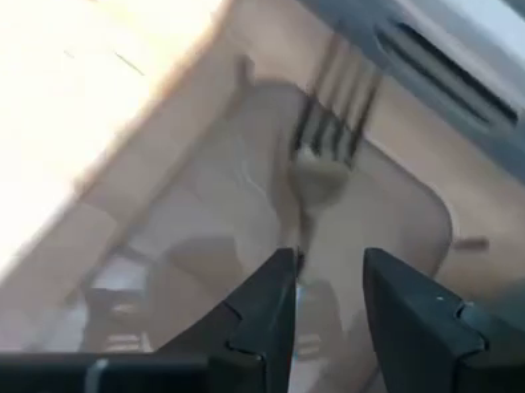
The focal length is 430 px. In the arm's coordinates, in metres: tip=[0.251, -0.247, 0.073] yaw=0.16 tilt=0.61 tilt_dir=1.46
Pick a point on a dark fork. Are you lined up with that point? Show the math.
Dark fork: at (324, 134)
Spot straight below the gripper: (287, 273)
Offset right in the image ≈ 0.016 m
Offset up in the image ≈ 0.061 m
Image right, in the arm's axes = (cos(yaw), sin(yaw)) = (cos(0.16), sin(0.16)) = (0.987, 0.159)
Image up, in the arm's axes = (-sin(yaw), cos(yaw)) = (-0.159, 0.987)
Move = offset right × image right + offset up × image up = 0.016 × (0.987, 0.159) + 0.061 × (-0.159, 0.987) = (0.006, 0.063) m
Goal = tip + move = (0.251, -0.247) + (0.006, 0.063) = (0.257, -0.184) m
Distance to move = √(0.006² + 0.063²) = 0.063 m
Lined up (within 0.02 m)? 0.063 ≥ 0.02, so no
